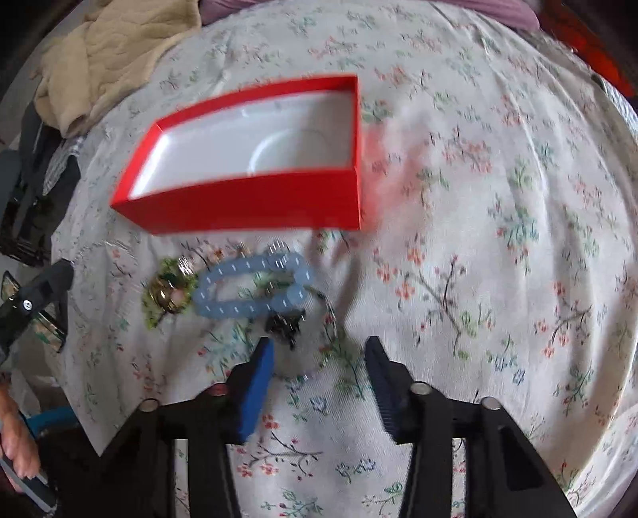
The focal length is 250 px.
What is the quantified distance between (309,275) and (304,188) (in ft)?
0.182

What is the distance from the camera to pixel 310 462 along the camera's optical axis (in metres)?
0.120

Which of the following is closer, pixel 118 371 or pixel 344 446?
pixel 344 446

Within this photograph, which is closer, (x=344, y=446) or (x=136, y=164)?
(x=344, y=446)

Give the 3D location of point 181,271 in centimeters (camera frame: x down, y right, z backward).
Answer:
(-0.7, -10.6, -16.8)

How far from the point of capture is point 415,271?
134 mm

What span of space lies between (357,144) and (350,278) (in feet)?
0.246

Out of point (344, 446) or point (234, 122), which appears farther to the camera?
point (234, 122)

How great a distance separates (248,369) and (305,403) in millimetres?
60

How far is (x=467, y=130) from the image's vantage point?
0.150 meters

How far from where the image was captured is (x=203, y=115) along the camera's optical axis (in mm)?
152

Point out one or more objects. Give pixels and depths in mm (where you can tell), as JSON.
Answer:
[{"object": "blue bead bracelet", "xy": [255, 288]}, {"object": "green brooch", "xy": [170, 288], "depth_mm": 163}, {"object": "open red box", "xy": [255, 203], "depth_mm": 128}, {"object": "thin chain", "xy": [330, 318]}]

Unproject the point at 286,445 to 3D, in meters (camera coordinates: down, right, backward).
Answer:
(0.102, -0.020, -0.126)

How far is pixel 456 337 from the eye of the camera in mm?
123

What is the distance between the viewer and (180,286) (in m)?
0.164

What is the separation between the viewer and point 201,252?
0.168 metres

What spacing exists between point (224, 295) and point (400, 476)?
163 mm

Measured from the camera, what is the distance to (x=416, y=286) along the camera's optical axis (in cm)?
13.3
